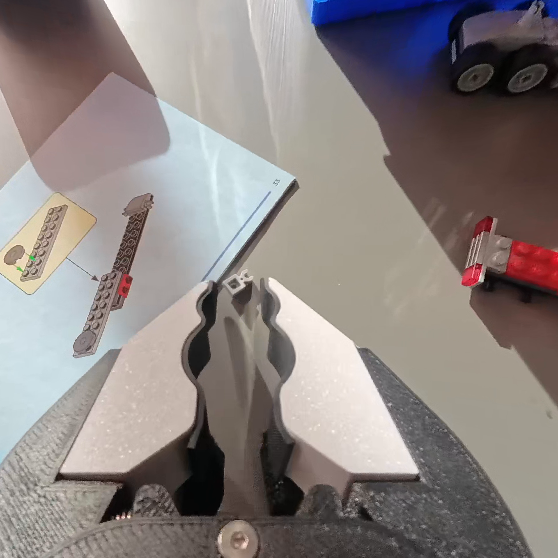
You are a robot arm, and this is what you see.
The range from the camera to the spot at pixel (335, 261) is 16.7 centimetres.
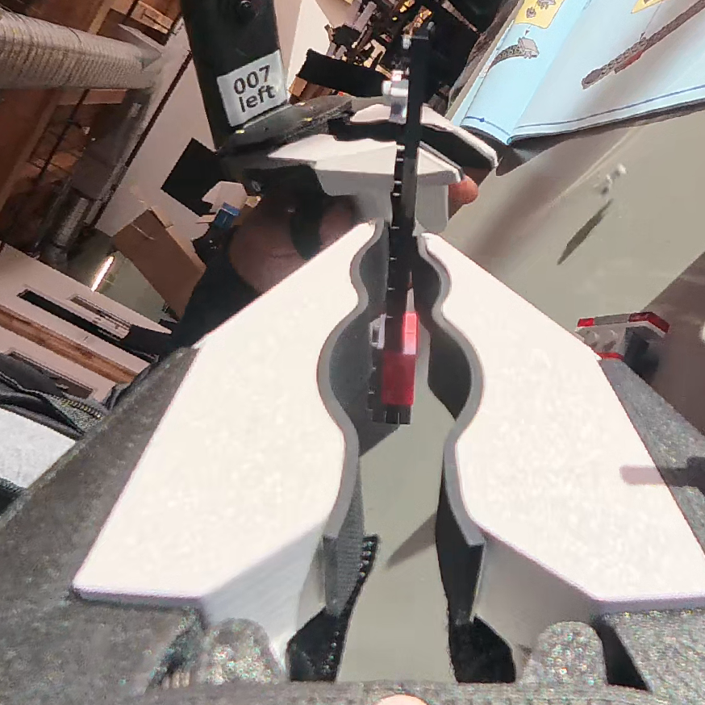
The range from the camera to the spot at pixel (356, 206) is 28.6 centimetres.
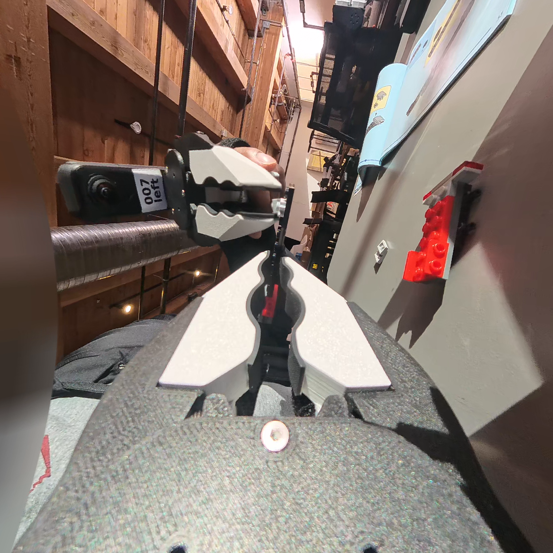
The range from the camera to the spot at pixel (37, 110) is 148.2 centimetres.
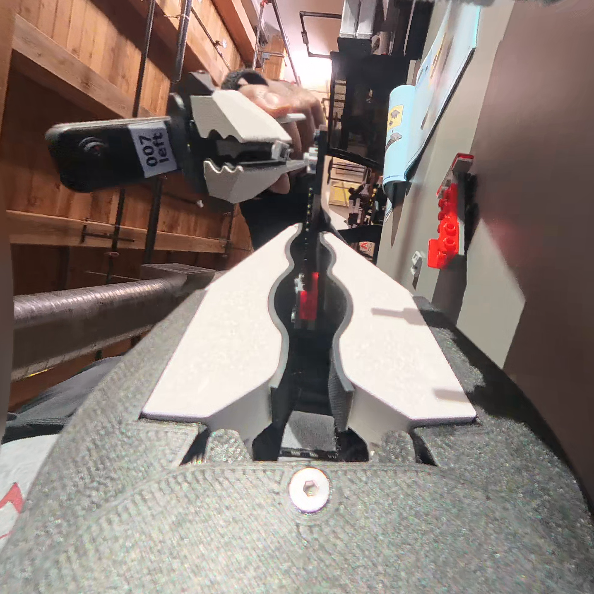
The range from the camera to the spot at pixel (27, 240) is 242.2 centimetres.
